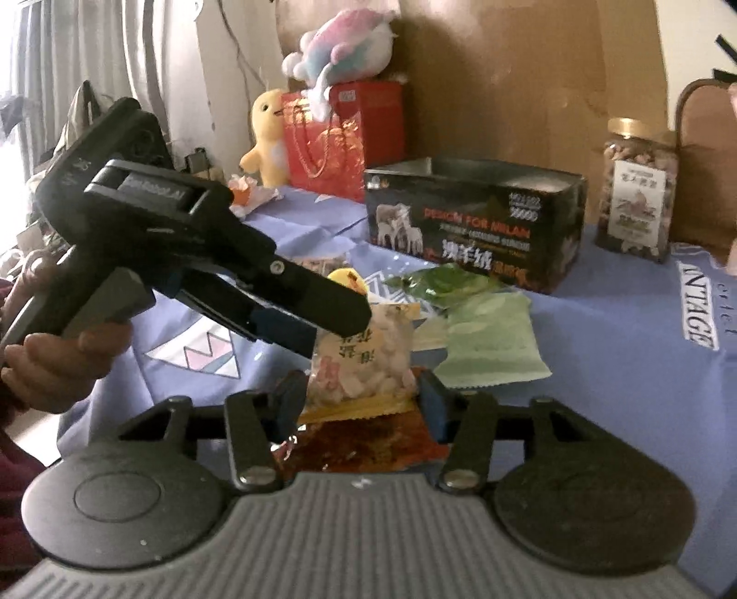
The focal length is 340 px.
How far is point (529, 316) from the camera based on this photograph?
0.195 m

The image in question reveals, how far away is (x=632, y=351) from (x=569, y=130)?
340 millimetres

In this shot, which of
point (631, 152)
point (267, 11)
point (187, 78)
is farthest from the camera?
point (187, 78)

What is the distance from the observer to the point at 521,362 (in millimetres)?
168

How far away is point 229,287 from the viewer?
187mm

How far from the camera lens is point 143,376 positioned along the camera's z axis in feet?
0.750

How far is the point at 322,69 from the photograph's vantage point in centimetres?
42.8

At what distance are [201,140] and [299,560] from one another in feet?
3.171

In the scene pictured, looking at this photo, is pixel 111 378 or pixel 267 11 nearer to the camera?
pixel 111 378

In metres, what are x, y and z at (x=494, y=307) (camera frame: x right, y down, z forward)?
(0.086, 0.008, 0.207)

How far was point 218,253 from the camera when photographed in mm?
108

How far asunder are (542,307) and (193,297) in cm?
23.1

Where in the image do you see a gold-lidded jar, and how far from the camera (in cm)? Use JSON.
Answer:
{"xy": [638, 189], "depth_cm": 25.8}

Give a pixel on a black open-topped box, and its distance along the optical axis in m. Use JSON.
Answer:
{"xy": [475, 226], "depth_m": 0.263}

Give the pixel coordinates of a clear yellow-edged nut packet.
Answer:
(364,364)

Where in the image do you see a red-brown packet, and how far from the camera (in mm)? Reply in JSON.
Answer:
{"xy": [369, 447], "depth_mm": 153}

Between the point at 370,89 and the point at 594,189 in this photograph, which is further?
the point at 370,89

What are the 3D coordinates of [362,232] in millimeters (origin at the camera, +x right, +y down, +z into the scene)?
(4, -72, 395)

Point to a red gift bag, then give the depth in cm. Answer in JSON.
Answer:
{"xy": [341, 138], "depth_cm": 49.2}

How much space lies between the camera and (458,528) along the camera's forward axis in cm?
4.3

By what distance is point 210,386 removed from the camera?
21.3cm

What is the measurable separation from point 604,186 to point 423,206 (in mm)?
221
